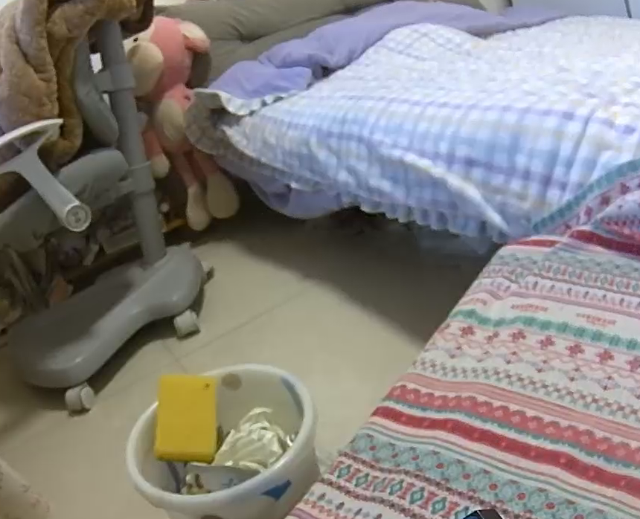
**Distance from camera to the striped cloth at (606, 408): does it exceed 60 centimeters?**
Nope.

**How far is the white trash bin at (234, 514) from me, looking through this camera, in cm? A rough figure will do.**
About 40 centimeters.

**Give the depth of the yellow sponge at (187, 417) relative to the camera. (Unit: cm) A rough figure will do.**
About 49 centimeters.

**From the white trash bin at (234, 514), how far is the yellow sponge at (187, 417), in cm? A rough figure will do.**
About 12 centimeters.

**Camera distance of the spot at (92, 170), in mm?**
About 1109 millimeters.

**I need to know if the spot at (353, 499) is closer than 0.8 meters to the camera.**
Yep.

